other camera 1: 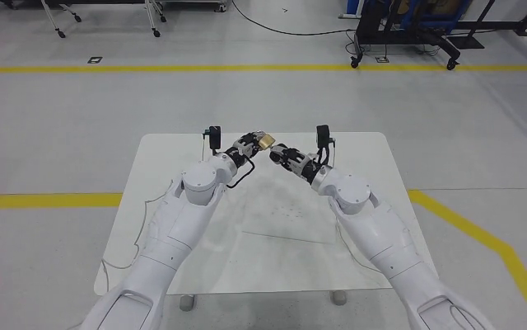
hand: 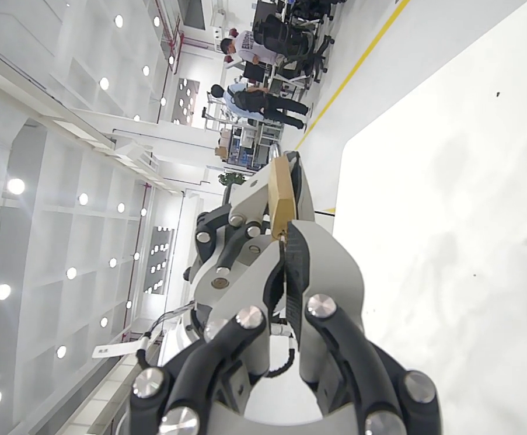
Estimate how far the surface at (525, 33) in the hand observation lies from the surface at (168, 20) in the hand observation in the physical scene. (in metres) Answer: About 8.67 m
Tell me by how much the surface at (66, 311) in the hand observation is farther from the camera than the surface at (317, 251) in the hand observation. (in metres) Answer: About 5.56 m
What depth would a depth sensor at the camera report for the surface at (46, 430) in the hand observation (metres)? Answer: About 4.68 m
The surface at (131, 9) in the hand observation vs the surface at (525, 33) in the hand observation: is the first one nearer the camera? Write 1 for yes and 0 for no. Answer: 0
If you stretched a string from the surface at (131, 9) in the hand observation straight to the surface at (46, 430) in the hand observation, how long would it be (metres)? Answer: About 8.54 m
